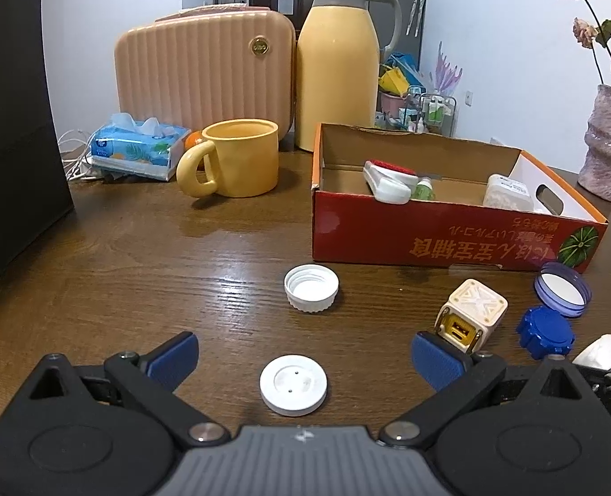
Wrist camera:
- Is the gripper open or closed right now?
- The gripper is open, with its two blue-padded fingers spread apart.
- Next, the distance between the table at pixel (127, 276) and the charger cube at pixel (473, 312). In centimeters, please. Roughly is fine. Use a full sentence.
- A straight line from the table at pixel (127, 276) to the charger cube at pixel (473, 312) would be 29 cm long.
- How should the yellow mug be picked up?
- Grip it by its handle or rim and keep it upright in case there is something in it.
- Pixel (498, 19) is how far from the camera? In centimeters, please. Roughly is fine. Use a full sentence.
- Looking through the camera, pixel (498, 19) is about 117 cm away.
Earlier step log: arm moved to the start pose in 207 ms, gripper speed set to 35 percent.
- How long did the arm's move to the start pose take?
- 207 ms
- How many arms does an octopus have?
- An octopus has eight arms.
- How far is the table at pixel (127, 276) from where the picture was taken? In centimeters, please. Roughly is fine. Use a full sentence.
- The table at pixel (127, 276) lies at roughly 27 cm from the camera.
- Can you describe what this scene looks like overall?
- A dark brown wooden table holds several small items, including round white pieces, a cube-shaped object and a blue cap, with a black gripper with blue pads in the foreground. Behind them are a yellow mug, an open cardboard box with a few things inside, and a pack of tissues. A ribbed pinkish-tan case and a tall yellow jug stand at the back.
